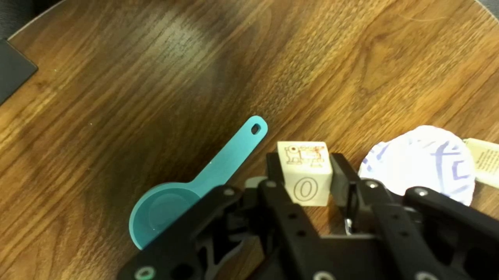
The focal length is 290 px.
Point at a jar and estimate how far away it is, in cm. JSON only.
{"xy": [483, 160], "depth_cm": 29.5}
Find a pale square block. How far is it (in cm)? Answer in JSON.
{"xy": [306, 184], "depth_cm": 15.5}
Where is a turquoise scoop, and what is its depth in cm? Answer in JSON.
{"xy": [204, 181], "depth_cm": 23.3}
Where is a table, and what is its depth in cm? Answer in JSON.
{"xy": [331, 77], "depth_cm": 26.8}
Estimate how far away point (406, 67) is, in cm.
28.5
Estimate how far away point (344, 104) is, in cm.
27.8
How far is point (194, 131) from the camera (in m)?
0.248
